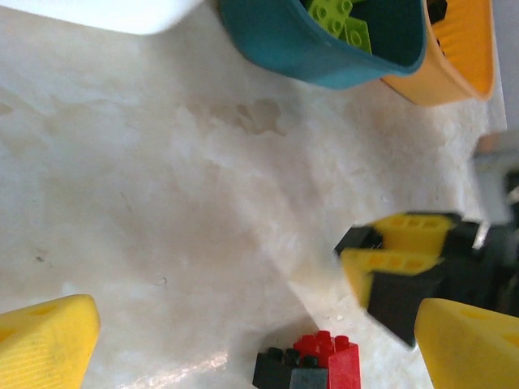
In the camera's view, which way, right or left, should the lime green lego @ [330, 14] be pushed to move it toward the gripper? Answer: left
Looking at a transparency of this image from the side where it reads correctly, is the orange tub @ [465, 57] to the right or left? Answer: right
